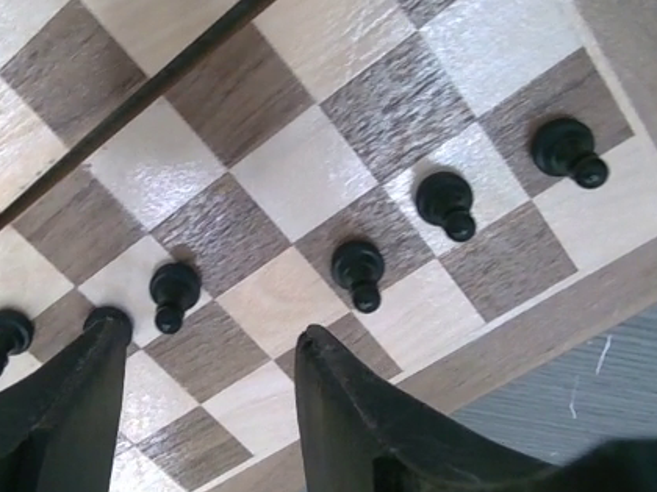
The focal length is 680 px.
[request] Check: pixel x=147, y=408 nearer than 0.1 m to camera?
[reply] No.
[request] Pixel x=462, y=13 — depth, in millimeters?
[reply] Estimated at 176 mm.
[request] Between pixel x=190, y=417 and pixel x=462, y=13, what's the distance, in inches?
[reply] Best guess: 6.0 in.
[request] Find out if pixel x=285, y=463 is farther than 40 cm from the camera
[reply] No.
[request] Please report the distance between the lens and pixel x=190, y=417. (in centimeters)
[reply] Looks like 22.8 cm.
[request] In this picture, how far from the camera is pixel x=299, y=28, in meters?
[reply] Close to 0.173 m.
